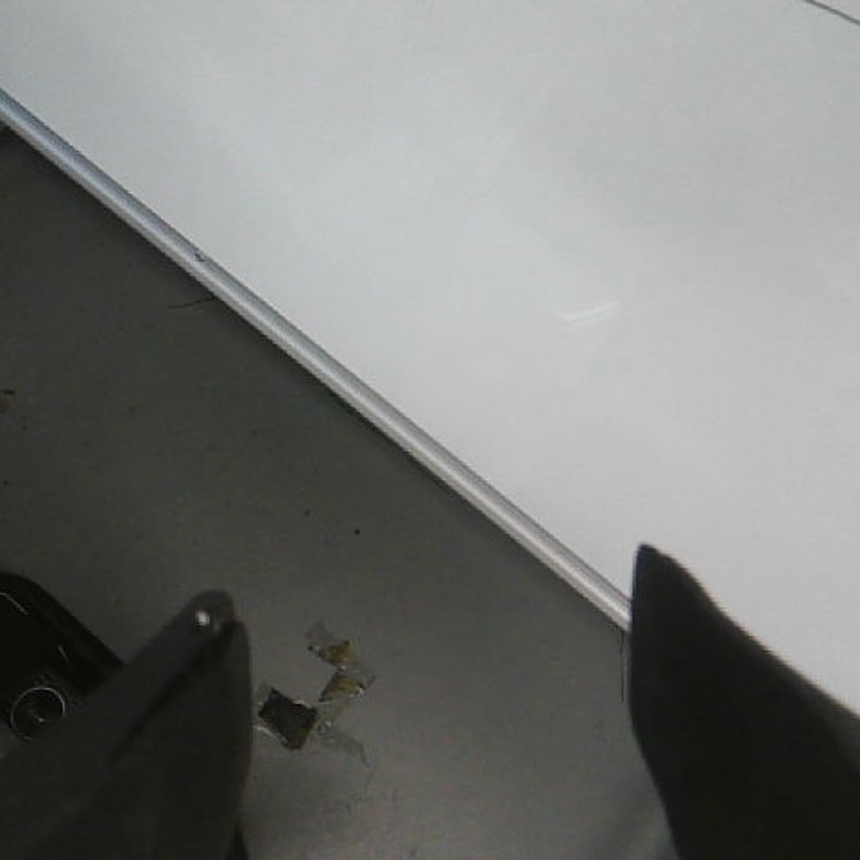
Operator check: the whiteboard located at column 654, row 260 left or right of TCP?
Right.
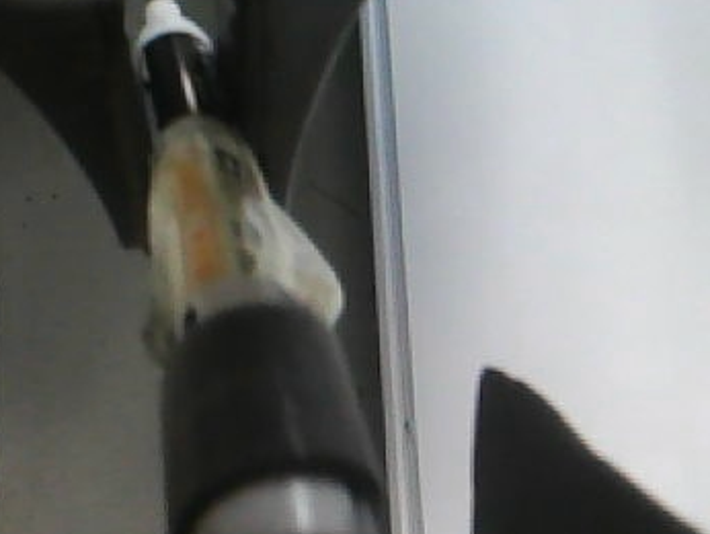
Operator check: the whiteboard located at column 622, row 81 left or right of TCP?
Right.
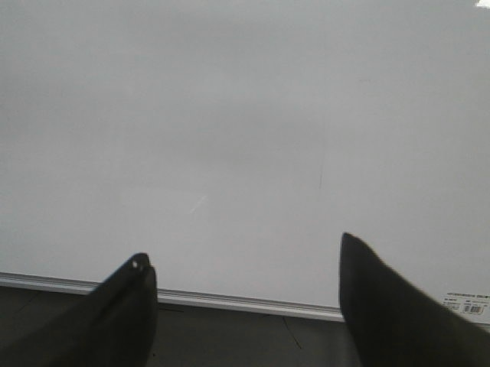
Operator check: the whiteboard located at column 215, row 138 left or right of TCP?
Left.
